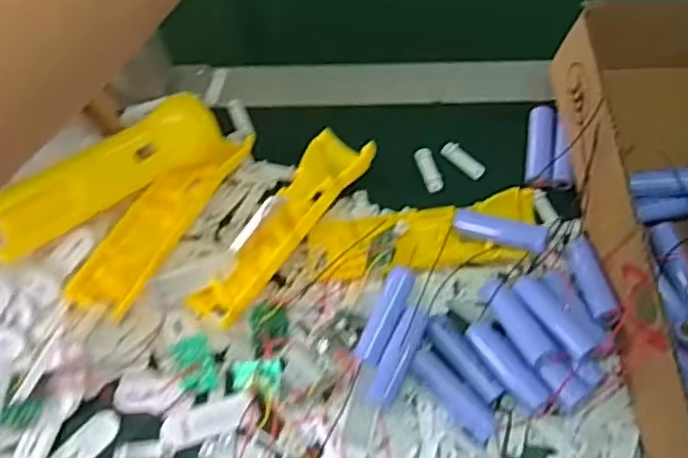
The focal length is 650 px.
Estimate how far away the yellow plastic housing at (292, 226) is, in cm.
46.4
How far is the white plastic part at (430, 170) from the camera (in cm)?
51.6
